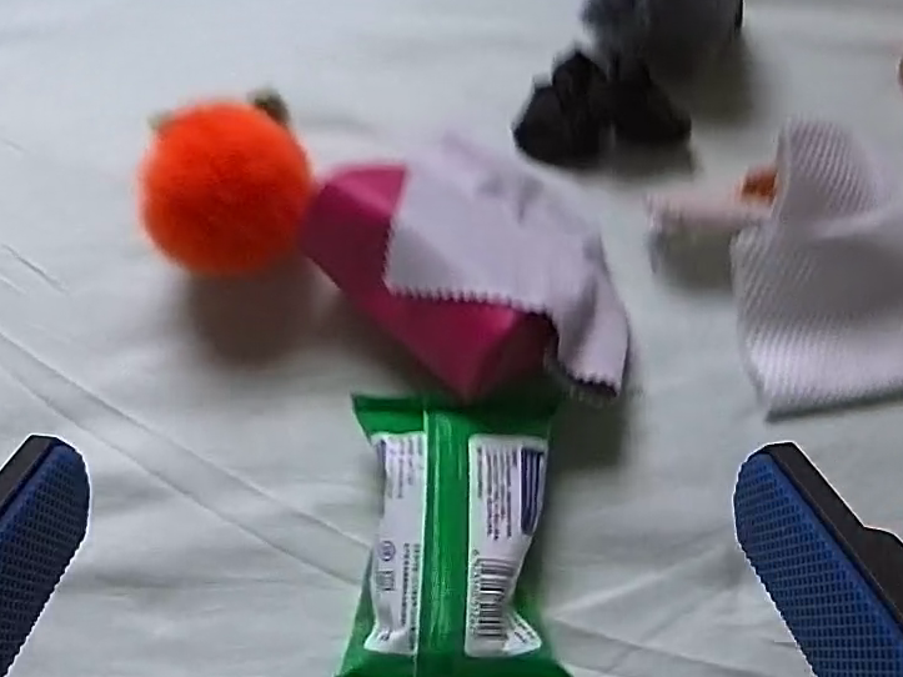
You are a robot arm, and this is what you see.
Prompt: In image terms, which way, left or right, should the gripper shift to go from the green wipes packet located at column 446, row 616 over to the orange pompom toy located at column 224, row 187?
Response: Left.

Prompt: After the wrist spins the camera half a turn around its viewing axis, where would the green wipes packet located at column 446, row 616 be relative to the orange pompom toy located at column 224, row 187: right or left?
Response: Left.

